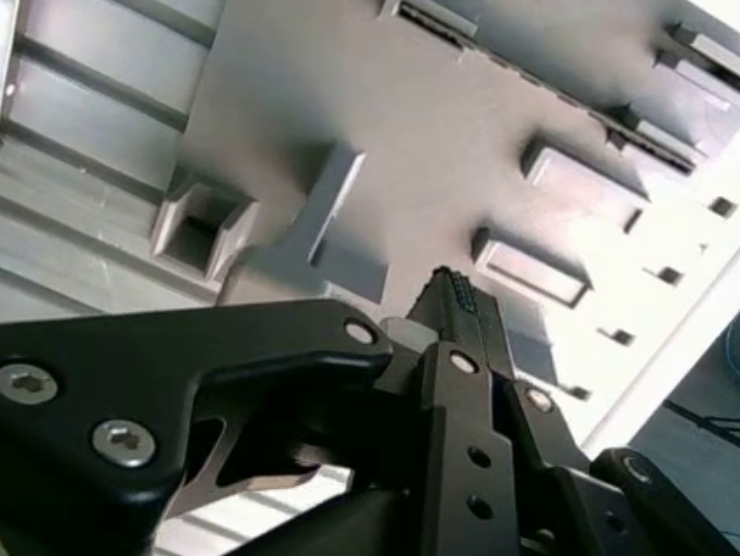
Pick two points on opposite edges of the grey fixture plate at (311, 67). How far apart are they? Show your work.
True span: about 24.0 cm
Edge pixels: (188, 128), (735, 128)
Apparent span = 735 - 188 = 547 px
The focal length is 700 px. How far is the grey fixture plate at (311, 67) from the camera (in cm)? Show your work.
Depth = focal length * true span / apparent span = 700 * 24.0 / 547 = 30.7 cm
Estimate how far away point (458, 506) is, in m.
0.084
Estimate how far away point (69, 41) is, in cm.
30.0
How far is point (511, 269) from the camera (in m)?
0.327
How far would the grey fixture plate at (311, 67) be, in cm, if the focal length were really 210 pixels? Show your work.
Depth = focal length * true span / apparent span = 210 * 24.0 / 547 = 9.2 cm
